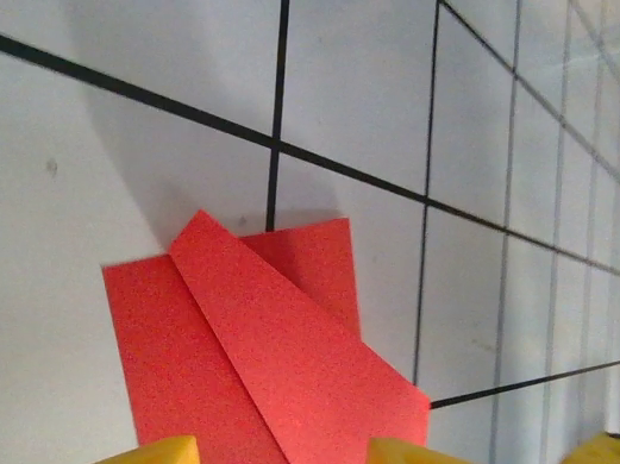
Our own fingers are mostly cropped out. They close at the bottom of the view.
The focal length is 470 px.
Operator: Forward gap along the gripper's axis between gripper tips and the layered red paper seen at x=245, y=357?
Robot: 2.1 in
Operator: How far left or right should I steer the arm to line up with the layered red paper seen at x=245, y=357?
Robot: left by 0.4 in
